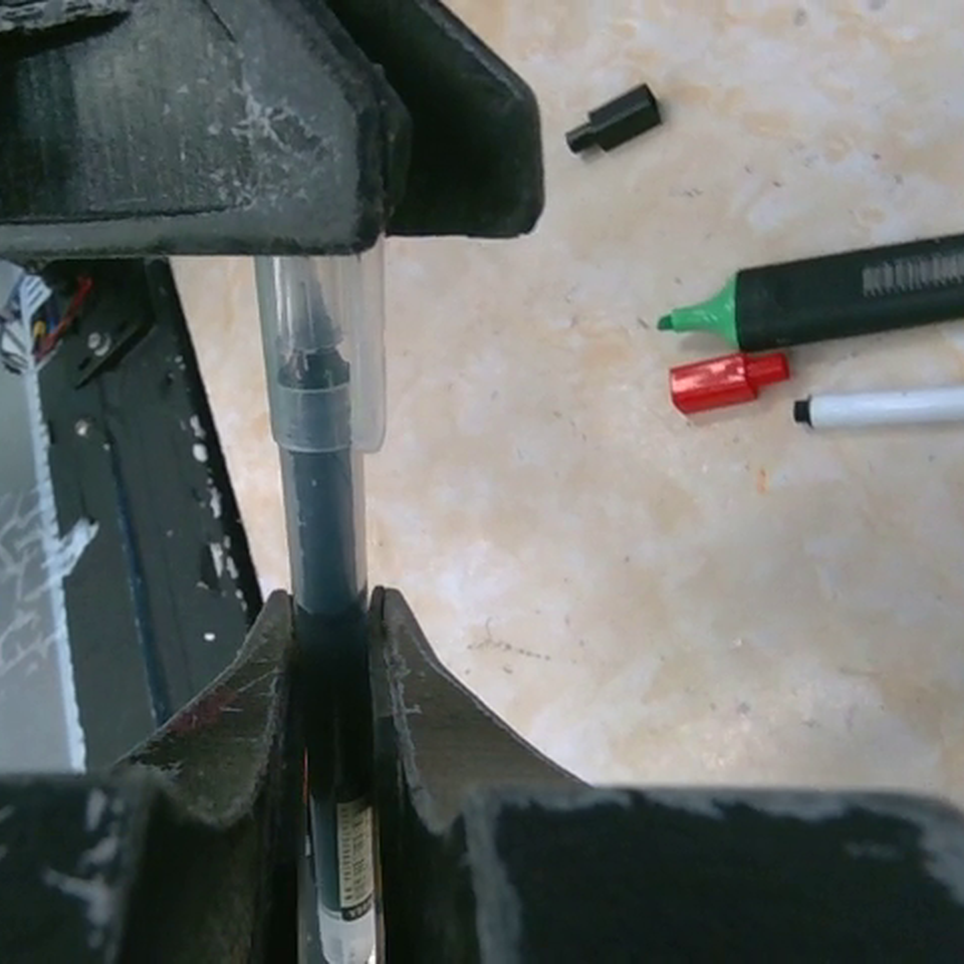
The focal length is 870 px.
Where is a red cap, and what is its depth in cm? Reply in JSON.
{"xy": [717, 382], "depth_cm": 26.7}
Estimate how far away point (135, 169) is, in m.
0.09
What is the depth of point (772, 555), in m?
0.25
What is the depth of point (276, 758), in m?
0.08
